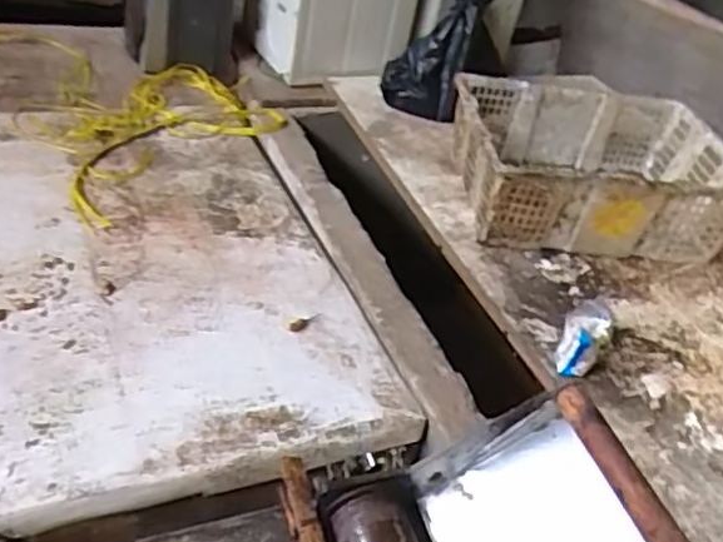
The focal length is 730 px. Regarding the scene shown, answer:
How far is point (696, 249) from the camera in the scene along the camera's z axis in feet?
4.217

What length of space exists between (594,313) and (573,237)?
0.778 ft

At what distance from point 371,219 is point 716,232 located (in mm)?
689

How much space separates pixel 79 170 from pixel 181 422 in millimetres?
587

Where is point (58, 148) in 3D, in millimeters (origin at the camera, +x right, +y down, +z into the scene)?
(-557, -225, 1318)

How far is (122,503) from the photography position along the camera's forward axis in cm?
81.3

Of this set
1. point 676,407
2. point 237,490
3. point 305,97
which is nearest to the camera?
point 237,490

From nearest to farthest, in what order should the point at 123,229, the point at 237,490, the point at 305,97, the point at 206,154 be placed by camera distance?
the point at 237,490, the point at 123,229, the point at 206,154, the point at 305,97

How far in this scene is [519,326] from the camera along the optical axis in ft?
3.584

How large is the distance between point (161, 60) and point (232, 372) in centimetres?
89.3

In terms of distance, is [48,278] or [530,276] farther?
[530,276]

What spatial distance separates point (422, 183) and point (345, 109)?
0.917ft

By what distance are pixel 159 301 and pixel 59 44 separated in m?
0.881

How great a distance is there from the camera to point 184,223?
1204 mm

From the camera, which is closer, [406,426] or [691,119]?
[406,426]

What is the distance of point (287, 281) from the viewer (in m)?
1.127

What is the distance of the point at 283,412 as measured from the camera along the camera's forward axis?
3.028 feet

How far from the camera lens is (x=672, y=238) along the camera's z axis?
1.259m

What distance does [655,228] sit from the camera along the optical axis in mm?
1243

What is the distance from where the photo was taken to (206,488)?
0.842m

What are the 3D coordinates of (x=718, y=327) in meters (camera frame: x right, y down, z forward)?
(0.562, 0.088, 1.171)

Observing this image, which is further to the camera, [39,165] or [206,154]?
[206,154]

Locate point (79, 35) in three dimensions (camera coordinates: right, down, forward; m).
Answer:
(-0.654, -0.547, 1.656)
